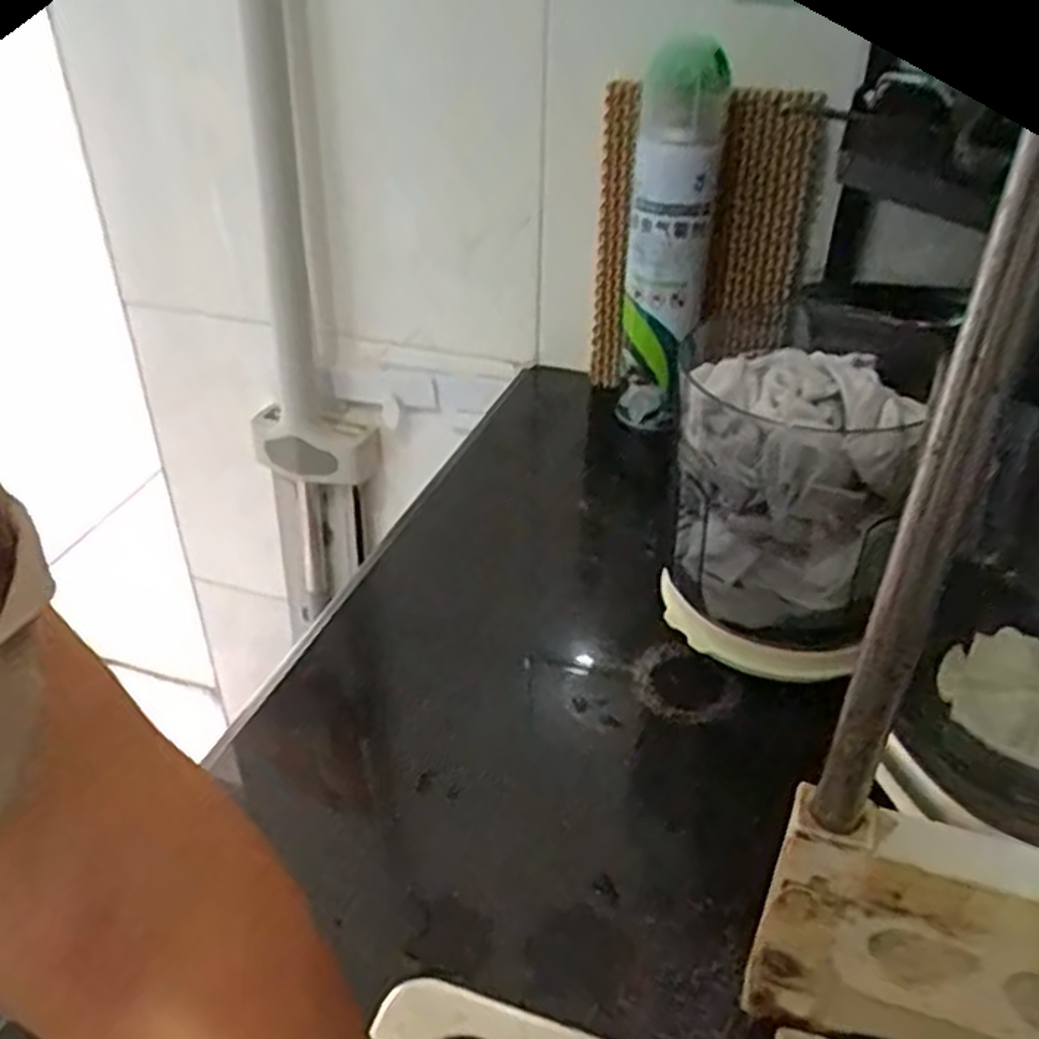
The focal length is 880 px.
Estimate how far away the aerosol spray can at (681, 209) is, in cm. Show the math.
Endpoints: (694, 34), (642, 431)
Real span ≈ 30.4 cm
Apparent span = √((694 - 642)² + (431 - 34)²) = 400 px
Depth = focal length · real span / apparent span = 880 · 30.4 / 400 = 66.9 cm
